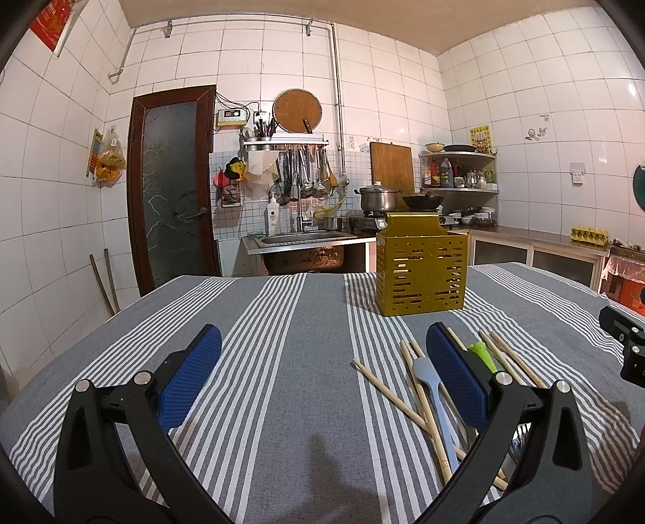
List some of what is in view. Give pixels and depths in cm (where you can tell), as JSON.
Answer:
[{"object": "green utensil", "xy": [483, 355]}, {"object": "gold slotted utensil holder", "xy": [422, 271], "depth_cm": 37.2}, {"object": "dark door", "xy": [173, 190], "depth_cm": 141.3}, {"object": "sink", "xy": [306, 242], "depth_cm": 119.4}, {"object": "light blue spoon", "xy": [433, 397], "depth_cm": 19.4}]

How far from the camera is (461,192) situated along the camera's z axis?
2.03 m

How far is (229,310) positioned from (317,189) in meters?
1.35

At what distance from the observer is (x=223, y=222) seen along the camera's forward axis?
5.121 ft

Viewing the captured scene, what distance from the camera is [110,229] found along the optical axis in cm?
125.9

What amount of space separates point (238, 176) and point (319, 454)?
144.3cm

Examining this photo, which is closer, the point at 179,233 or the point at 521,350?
the point at 521,350

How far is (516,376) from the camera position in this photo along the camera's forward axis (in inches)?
7.28

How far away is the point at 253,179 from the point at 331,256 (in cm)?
68.3

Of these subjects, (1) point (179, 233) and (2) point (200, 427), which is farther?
(1) point (179, 233)

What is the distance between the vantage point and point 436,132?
2.06m

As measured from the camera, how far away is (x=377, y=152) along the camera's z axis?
6.066 feet

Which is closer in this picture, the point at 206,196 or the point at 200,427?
the point at 200,427

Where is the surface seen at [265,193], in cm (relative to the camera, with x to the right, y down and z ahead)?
(-38.2, -43.0, 161.8)

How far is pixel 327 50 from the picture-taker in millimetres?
1556

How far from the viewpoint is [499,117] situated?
5.034 feet

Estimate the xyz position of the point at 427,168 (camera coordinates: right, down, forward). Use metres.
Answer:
(0.955, -0.806, 2.024)

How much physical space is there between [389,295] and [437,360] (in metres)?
0.29
